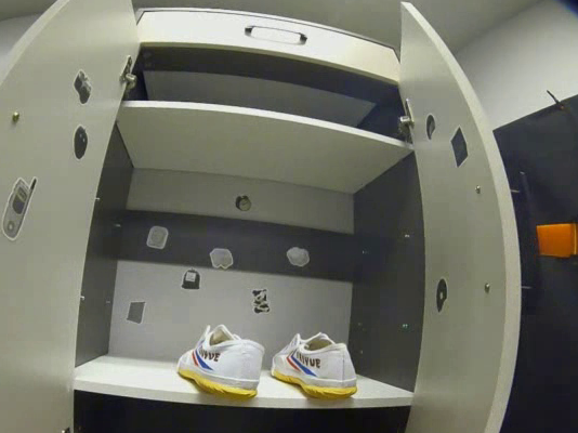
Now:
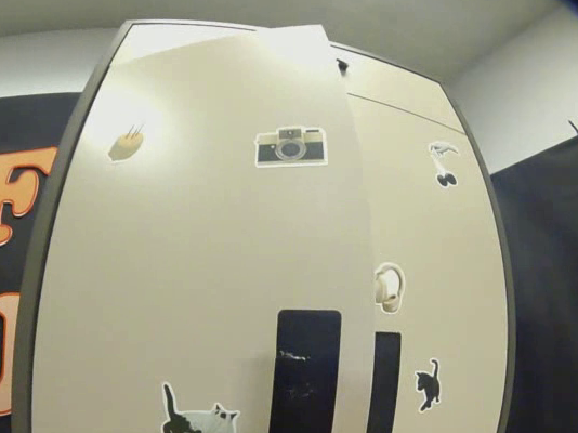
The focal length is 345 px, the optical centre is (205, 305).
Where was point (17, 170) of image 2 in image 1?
hidden
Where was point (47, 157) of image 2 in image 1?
hidden
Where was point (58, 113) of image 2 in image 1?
hidden
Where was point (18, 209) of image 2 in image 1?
hidden
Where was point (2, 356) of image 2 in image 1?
hidden
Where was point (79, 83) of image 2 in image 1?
hidden
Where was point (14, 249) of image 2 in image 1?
hidden
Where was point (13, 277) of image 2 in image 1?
hidden
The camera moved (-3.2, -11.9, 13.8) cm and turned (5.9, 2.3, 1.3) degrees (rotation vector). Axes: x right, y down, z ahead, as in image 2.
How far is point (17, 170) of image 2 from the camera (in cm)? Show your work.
Match in image 1: hidden, so can't triangulate
Depth ≈ 70.2 cm
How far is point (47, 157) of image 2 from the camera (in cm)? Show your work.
Match in image 1: hidden, so can't triangulate
Depth ≈ 71.8 cm
